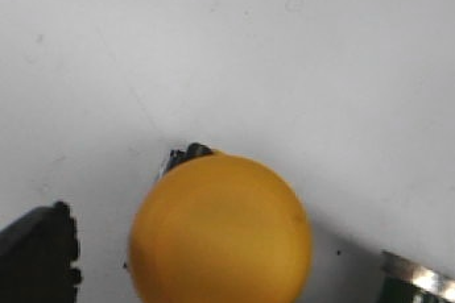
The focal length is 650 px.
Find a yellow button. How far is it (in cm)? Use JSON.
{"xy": [219, 253], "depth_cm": 13.6}
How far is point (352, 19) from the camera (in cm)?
23.1
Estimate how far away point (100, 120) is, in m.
0.21
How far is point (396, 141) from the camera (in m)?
0.23
